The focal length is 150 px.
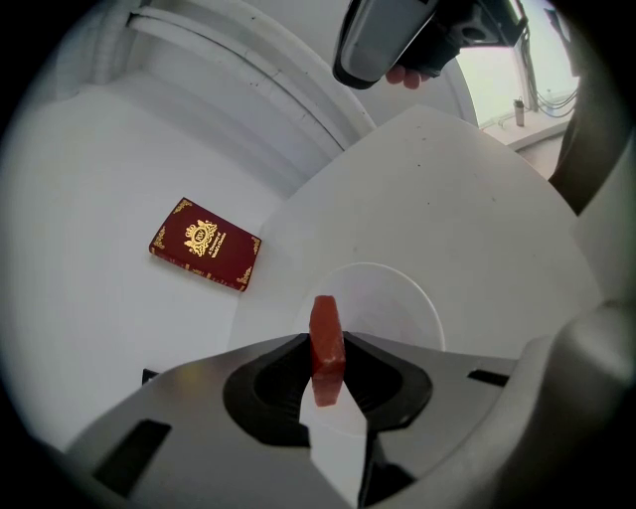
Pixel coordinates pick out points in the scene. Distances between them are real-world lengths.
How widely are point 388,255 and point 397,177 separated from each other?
11.1 centimetres

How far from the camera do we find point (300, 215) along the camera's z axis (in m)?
0.329

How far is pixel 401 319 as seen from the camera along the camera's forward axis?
10.3 centimetres

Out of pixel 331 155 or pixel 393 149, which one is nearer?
pixel 393 149

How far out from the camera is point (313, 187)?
352 millimetres

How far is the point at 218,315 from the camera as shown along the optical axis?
1.106 ft

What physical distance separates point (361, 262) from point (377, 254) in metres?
0.020

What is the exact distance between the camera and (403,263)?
124 millimetres

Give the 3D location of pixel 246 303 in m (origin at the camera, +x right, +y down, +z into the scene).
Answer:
(-0.181, 0.120, 0.341)

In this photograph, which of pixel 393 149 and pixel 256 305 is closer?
pixel 393 149

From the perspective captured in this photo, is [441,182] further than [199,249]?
No

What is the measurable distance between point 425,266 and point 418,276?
0.010 m

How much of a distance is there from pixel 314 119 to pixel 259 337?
29.70 inches

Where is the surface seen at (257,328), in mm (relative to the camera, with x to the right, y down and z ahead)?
(-118, 140, 257)

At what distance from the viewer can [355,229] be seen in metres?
0.187

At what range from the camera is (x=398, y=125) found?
211 millimetres

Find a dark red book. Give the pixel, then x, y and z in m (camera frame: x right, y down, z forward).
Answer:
[207,243], at (-0.298, -0.032, 0.341)

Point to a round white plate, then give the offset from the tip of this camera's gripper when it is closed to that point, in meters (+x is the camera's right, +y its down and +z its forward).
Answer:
(393, 299), offset (0.053, -0.016, 0.005)

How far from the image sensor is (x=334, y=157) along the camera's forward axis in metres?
0.635
